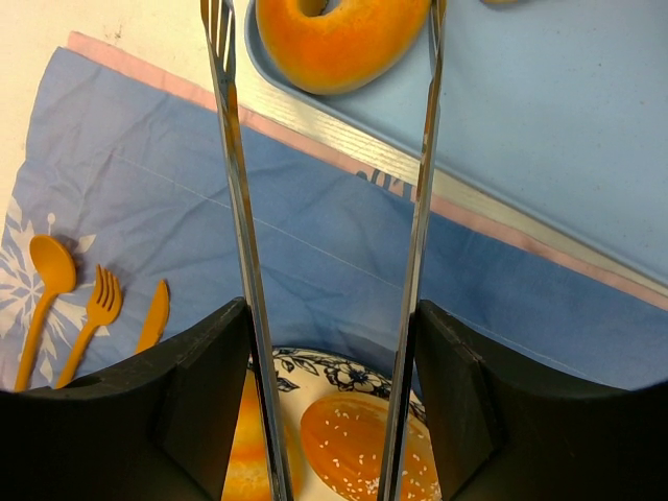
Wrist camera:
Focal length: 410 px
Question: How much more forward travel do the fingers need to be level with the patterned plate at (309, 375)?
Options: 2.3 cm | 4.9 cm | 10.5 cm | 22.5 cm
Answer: 2.3 cm

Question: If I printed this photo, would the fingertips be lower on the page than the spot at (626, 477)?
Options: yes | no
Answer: no

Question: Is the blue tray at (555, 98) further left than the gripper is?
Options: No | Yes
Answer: No

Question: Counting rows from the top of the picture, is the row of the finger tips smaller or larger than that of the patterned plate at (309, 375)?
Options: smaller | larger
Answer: smaller

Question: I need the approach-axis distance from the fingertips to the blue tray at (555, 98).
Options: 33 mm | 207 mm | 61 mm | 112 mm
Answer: 112 mm

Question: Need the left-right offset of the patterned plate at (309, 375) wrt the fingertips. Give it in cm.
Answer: Left: 1.3 cm.

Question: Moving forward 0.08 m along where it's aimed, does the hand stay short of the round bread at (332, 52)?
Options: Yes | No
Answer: Yes

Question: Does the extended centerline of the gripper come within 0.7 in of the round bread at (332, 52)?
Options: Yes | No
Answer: No

